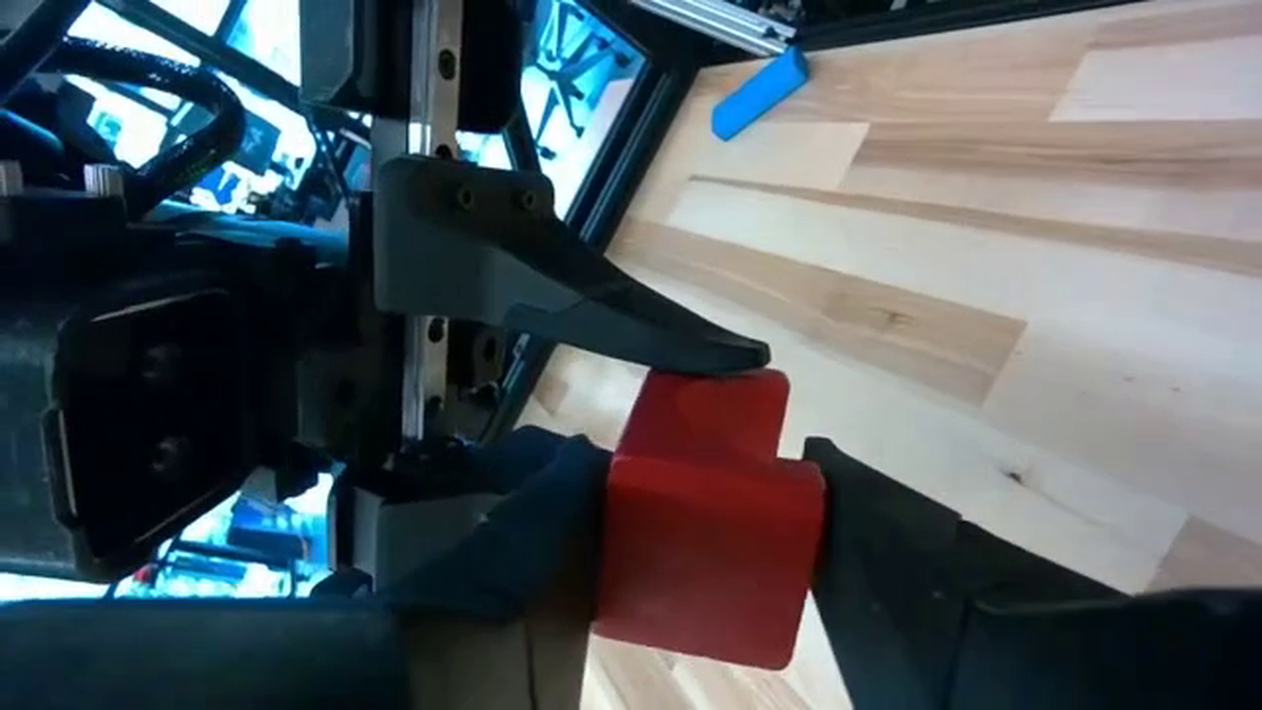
The red block seen at [712, 505] is approximately 29 millimeters in width.
